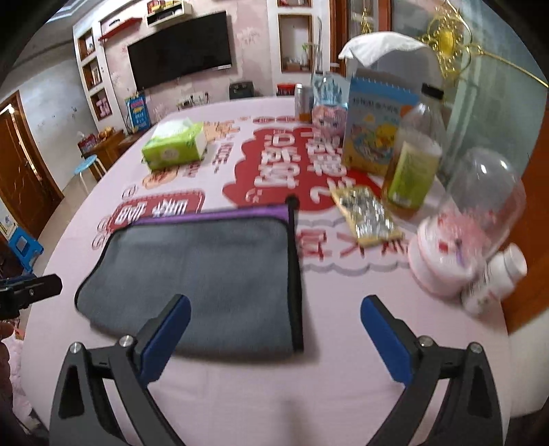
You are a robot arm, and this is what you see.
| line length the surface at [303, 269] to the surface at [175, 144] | 36.5cm |
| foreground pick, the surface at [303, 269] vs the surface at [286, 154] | the surface at [303, 269] |
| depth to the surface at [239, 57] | 144.0cm |
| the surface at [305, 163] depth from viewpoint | 38.8cm |
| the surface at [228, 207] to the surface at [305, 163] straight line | 17.7cm |
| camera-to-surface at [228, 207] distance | 31.9cm |
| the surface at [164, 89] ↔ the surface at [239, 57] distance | 87.5cm |
